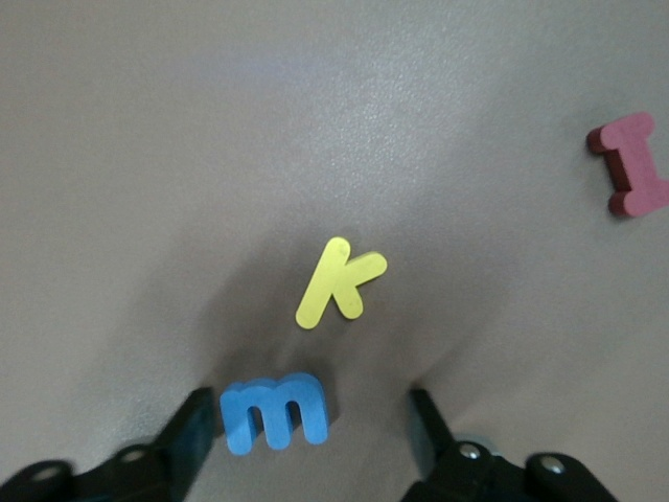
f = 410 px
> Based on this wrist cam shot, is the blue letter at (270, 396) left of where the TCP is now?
Yes
